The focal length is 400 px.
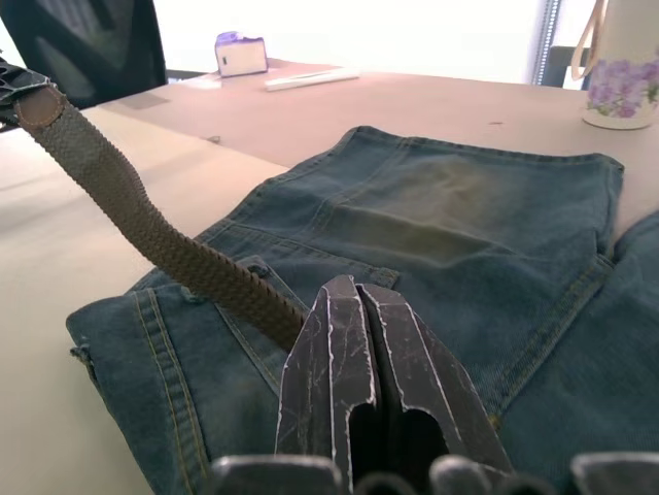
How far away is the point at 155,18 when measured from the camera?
919 millimetres

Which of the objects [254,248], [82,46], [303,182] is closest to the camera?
[254,248]

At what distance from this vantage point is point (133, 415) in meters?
0.18

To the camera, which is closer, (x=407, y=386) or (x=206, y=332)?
(x=407, y=386)

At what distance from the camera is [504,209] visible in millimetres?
305

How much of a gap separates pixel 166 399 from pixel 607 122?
1.607 feet

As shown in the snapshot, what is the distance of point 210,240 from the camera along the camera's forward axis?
311 millimetres

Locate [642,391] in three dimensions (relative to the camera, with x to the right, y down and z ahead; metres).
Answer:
(0.136, 0.065, 0.175)

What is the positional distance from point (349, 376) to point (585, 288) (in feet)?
0.68

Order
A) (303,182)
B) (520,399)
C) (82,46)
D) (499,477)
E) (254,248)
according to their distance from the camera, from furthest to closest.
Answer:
(82,46), (303,182), (254,248), (520,399), (499,477)

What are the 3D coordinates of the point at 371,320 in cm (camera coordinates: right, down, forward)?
(0.8, 1.5, 7.7)

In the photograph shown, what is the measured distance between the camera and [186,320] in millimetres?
227

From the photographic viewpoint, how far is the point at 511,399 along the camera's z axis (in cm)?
18.0

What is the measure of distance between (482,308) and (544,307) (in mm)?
31

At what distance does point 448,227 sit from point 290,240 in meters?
0.12

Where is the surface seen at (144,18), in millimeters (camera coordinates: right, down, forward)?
(-418, -508, 905)

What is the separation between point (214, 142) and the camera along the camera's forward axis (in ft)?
1.66

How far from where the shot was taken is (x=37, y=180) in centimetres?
44.8

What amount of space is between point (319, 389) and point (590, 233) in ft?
0.84

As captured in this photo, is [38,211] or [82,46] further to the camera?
[82,46]

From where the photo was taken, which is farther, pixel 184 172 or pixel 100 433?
pixel 184 172

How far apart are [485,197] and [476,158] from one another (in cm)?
7.9

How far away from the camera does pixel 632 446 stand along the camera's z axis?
16.0 centimetres
